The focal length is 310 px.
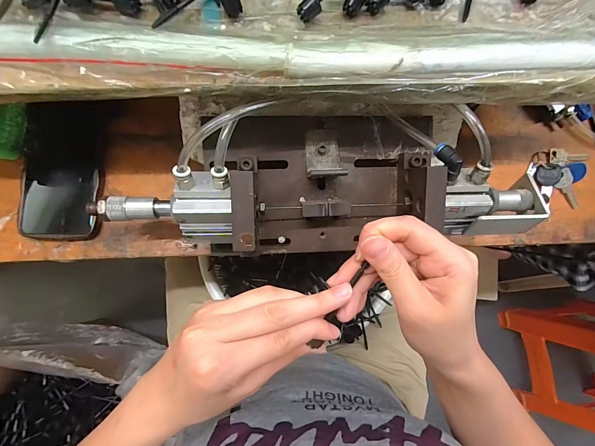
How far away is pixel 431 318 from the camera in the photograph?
18.2cm

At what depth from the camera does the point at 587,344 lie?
2.608 ft

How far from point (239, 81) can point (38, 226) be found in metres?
0.284

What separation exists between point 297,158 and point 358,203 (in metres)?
0.082

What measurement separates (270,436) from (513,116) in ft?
1.549

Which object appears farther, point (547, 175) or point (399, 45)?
point (547, 175)

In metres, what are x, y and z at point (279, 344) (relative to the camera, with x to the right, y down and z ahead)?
(-0.010, 0.073, 0.182)

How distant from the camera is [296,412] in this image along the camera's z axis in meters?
0.248

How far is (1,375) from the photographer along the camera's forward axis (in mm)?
720

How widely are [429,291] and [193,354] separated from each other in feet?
0.481

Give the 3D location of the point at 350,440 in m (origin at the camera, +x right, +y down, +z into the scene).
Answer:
(0.038, 0.154, 0.210)

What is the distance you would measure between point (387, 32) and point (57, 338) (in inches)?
30.85

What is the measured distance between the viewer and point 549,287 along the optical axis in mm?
940

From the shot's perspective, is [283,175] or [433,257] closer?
[433,257]

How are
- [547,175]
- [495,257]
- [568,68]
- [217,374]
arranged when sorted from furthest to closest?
[495,257] > [547,175] > [568,68] > [217,374]

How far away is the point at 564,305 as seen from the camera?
1147mm

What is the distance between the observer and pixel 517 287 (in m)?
1.060

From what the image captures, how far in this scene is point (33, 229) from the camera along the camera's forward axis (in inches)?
13.88

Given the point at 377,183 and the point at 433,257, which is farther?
the point at 377,183

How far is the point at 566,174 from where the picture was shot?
39.2 cm

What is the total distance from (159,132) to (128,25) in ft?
0.493

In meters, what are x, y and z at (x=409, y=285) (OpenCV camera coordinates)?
(0.069, 0.039, 0.185)

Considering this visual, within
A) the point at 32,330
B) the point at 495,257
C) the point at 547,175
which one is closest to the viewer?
the point at 547,175
